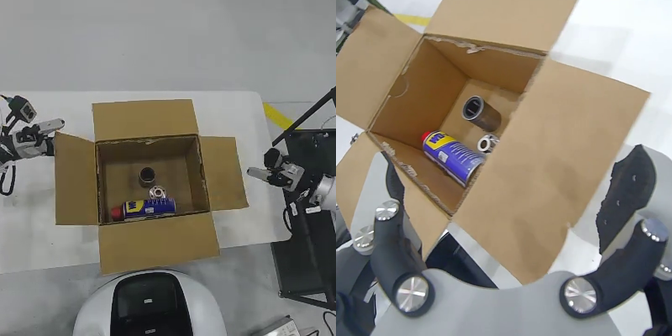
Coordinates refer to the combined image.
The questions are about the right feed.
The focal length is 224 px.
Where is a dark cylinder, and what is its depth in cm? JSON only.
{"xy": [481, 114], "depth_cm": 42.3}
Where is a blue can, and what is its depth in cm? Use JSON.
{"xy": [454, 156], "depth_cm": 41.8}
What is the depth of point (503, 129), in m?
0.461
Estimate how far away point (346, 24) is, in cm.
43.6
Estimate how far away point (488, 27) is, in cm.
34.2
